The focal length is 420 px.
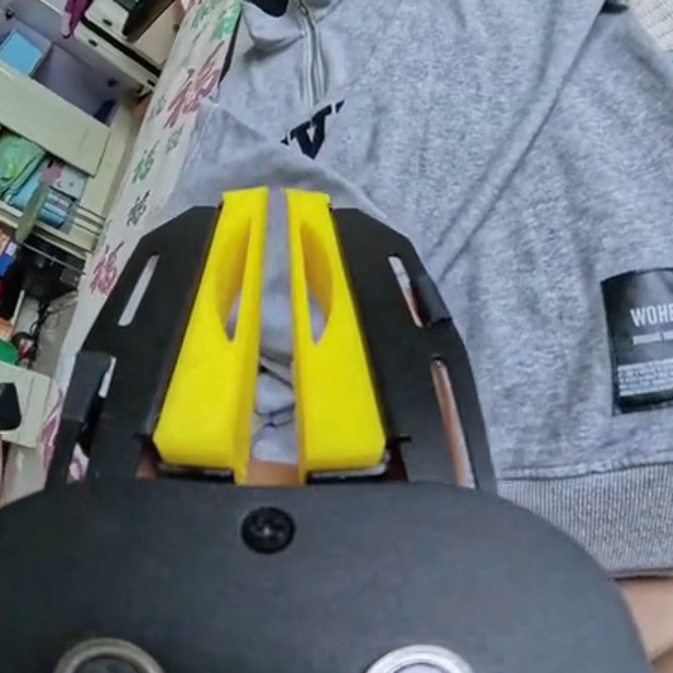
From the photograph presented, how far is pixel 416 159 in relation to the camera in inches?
17.77

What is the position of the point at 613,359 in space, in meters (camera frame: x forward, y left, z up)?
(0.290, -0.206, -0.030)

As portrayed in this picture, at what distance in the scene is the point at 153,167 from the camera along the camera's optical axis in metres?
1.05

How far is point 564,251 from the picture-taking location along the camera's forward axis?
0.34 meters

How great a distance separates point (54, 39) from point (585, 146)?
4.20m

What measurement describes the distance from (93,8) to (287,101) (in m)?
2.66

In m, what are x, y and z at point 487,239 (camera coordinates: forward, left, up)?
(0.387, -0.145, 0.085)

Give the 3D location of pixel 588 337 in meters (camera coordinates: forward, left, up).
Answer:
(0.311, -0.197, -0.012)

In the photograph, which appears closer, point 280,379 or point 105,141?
point 280,379

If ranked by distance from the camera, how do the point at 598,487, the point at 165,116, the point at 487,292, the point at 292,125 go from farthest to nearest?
the point at 165,116 > the point at 292,125 > the point at 487,292 > the point at 598,487

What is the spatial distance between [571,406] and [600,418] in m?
0.03

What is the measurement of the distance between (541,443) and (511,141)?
27.4 cm

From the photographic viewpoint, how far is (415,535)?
56 mm

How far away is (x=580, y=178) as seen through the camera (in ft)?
1.10

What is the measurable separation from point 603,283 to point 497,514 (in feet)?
1.06

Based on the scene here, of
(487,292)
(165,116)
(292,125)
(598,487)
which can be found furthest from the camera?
(165,116)

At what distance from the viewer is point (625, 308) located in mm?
293

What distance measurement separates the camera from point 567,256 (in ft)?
1.11

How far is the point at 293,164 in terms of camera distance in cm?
56.0

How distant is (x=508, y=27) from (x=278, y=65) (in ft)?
1.65

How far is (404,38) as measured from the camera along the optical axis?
19.94 inches

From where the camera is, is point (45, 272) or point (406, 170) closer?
point (406, 170)

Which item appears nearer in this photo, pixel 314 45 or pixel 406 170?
pixel 406 170
